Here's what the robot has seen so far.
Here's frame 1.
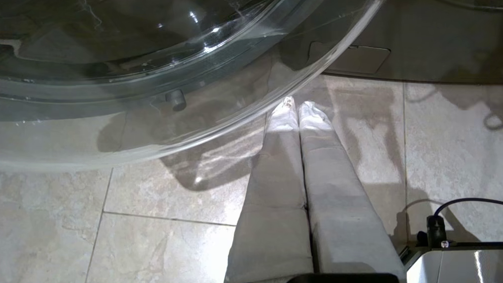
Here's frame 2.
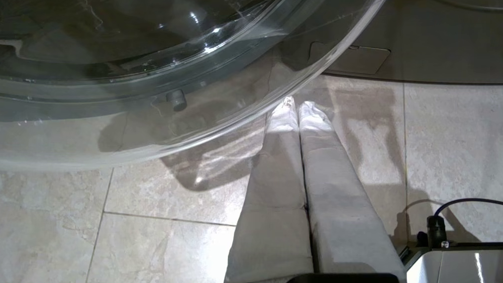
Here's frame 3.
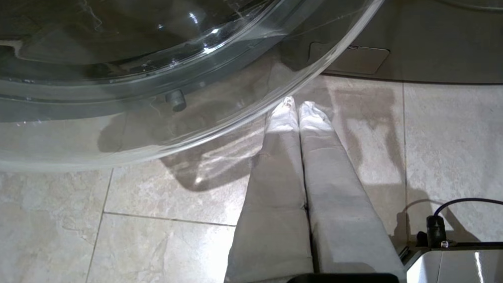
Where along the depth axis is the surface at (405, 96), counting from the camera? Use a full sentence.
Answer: The distance from the camera to the surface at (405, 96) is 79.8 centimetres.
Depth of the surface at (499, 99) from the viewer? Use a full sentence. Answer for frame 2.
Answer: Relative to the camera, the surface at (499, 99) sits at a depth of 78.6 centimetres.
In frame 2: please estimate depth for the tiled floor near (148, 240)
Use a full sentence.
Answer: The estimated depth of the tiled floor near (148, 240) from the camera is 71.5 centimetres.
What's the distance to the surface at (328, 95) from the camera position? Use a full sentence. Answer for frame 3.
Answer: From the look of it, the surface at (328, 95) is 80.6 centimetres from the camera.
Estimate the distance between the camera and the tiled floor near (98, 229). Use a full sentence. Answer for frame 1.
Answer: The camera sees the tiled floor near (98, 229) at a depth of 72.3 centimetres.
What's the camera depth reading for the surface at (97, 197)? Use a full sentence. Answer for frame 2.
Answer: Seen from the camera, the surface at (97, 197) lies at a depth of 74.5 centimetres.
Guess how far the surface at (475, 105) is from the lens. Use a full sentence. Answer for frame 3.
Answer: The surface at (475, 105) has a depth from the camera of 78.5 centimetres.
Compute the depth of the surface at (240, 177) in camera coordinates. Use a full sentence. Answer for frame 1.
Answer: The surface at (240, 177) has a depth from the camera of 75.1 centimetres.
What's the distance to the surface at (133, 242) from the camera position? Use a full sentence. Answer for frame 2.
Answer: The photo places the surface at (133, 242) at a depth of 71.5 centimetres.
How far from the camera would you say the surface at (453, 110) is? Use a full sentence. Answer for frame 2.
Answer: The surface at (453, 110) appears at a camera distance of 78.3 centimetres.
